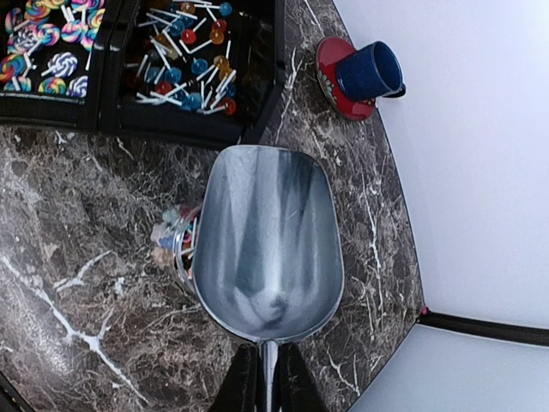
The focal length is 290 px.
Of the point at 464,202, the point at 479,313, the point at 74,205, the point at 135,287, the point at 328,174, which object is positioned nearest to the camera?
the point at 74,205

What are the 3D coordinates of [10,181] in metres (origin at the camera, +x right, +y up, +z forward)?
(-0.242, 0.024, 0.204)

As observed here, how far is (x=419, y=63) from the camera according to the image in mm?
446

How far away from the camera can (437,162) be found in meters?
0.510

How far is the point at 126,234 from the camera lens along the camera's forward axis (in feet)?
0.898

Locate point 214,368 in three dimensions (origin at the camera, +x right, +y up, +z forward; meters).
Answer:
(-0.064, -0.200, 0.322)

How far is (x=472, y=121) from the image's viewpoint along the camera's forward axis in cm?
42.1

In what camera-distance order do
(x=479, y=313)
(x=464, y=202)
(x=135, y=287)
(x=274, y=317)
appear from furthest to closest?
(x=479, y=313) → (x=464, y=202) → (x=135, y=287) → (x=274, y=317)

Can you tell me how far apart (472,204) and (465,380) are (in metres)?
0.390

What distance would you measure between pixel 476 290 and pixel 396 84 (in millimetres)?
497

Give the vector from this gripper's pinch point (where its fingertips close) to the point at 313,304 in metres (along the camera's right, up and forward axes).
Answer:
(0.018, 0.014, 0.017)

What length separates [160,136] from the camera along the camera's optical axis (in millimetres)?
200

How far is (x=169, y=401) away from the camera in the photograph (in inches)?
11.19

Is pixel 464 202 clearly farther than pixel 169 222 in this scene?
Yes

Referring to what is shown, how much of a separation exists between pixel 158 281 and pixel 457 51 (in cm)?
57.0

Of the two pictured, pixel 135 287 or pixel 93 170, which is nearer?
pixel 93 170

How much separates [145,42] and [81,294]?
0.798 ft

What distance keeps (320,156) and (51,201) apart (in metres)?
0.361

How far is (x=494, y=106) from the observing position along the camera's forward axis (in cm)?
37.8

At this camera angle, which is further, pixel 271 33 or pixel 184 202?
pixel 184 202

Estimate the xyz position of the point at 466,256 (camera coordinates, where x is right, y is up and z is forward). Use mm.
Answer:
(439, -109, 537)

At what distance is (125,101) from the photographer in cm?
17.5

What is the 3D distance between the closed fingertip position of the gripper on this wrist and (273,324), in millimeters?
13

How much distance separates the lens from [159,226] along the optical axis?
0.929 ft

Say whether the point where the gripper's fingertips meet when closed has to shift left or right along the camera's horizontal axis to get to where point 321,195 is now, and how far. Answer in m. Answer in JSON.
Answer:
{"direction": "right", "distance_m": 0.027}

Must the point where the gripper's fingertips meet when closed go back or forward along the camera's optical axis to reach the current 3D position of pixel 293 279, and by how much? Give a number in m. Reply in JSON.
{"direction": "forward", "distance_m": 0.027}

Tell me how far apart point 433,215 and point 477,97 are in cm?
27.0
